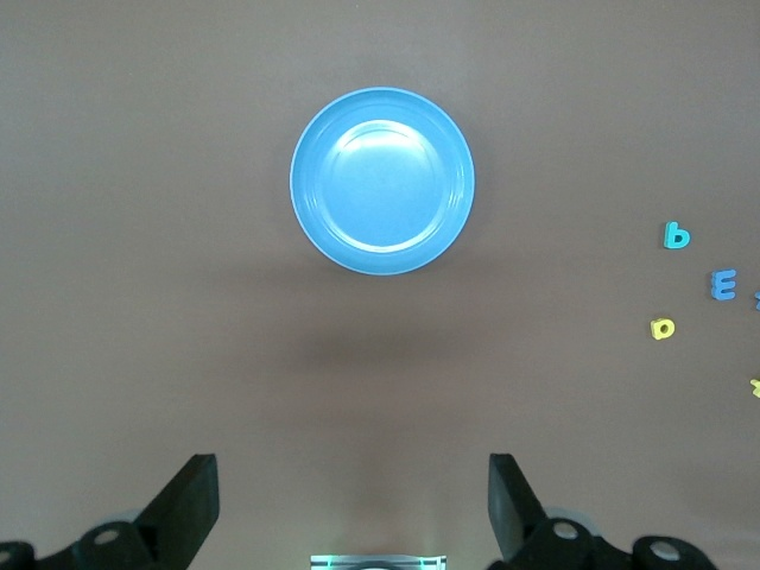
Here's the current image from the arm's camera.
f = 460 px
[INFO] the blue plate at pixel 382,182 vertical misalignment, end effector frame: 15.1cm up.
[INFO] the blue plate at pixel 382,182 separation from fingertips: 39.0cm.
